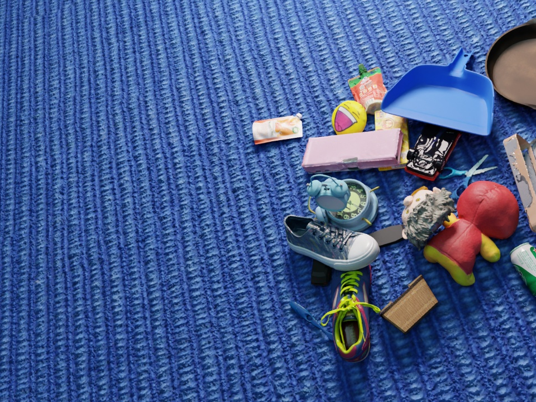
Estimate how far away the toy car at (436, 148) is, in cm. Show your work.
Opposite edges: (442, 127), (417, 176)
Actual span across the line of sight ≈ 12.3 cm
Span in pixels = √((442 - 417)² + (176 - 127)²) = 55 px
Focal length ≈ 510 px
Depth = focal length · actual span / span in pixels = 510 · 12.3 / 55 = 114.1 cm
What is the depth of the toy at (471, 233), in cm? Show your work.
Opposite edges: (506, 187), (448, 271)
Actual span across the line of sight ≈ 20.4 cm
Span in pixels = √((506 - 448)² + (271 - 187)²) = 102 px
Depth = focal length · actual span / span in pixels = 510 · 20.4 / 102 = 102.0 cm
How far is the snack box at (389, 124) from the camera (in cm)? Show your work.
Opposite edges: (380, 109), (386, 170)
Actual span across the line of sight ≈ 14.2 cm
Span in pixels = √((386 - 380)² + (170 - 109)²) = 61 px
Depth = focal length · actual span / span in pixels = 510 · 14.2 / 61 = 118.7 cm
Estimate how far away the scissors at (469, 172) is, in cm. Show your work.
Opposite edges: (438, 177), (497, 167)
Actual span across the line of sight ≈ 12.9 cm
Span in pixels = √((497 - 438)² + (177 - 167)²) = 60 px
Depth = focal length · actual span / span in pixels = 510 · 12.9 / 60 = 109.7 cm
